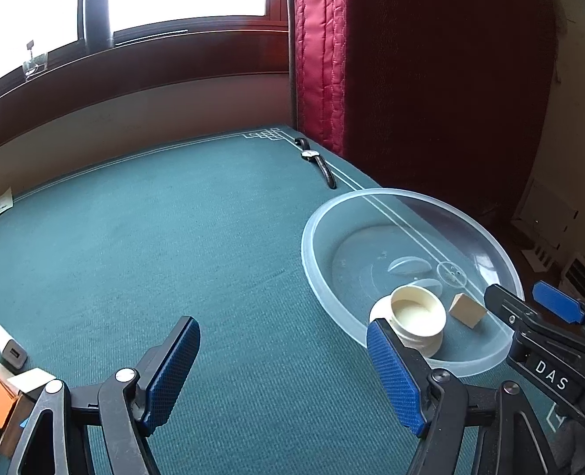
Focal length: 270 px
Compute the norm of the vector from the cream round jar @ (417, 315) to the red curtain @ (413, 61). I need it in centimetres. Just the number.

45.0

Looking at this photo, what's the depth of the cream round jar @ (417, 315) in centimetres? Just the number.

19.4

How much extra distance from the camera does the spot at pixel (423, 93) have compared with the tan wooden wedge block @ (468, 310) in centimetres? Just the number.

24.1

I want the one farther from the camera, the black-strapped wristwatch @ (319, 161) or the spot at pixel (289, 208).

black-strapped wristwatch @ (319, 161)

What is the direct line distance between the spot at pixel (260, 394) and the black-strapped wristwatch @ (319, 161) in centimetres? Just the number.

32.6

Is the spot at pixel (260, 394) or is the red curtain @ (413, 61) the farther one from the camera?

red curtain @ (413, 61)

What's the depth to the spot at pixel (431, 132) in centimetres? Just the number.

50.3

